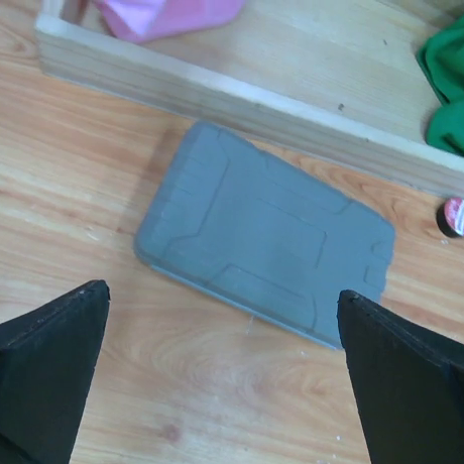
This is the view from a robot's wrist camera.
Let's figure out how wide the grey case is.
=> Around 12.0 centimeters, I'd say.
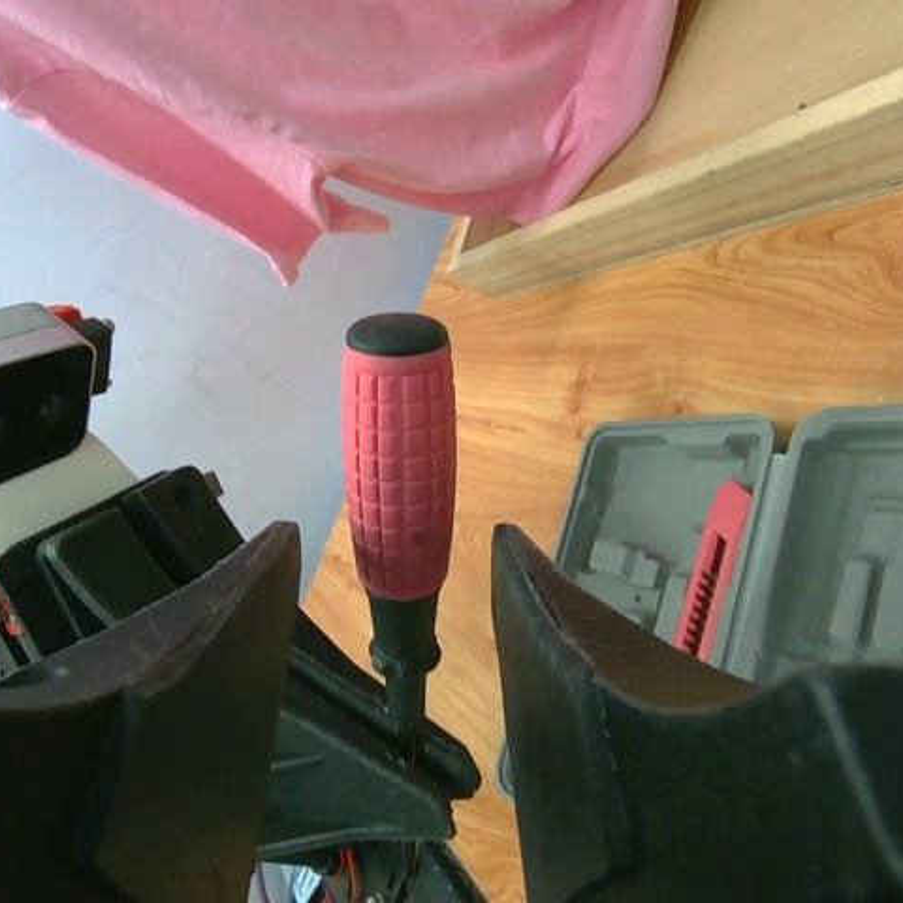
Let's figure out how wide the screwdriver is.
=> Around 1.9 centimeters, I'd say.
